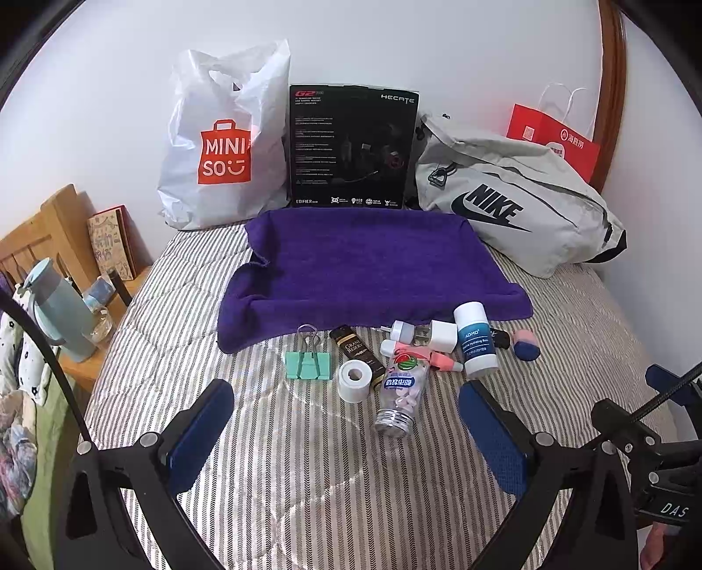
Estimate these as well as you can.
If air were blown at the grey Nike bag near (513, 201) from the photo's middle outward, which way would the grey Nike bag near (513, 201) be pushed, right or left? right
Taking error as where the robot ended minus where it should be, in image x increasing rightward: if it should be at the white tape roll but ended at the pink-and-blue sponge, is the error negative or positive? positive
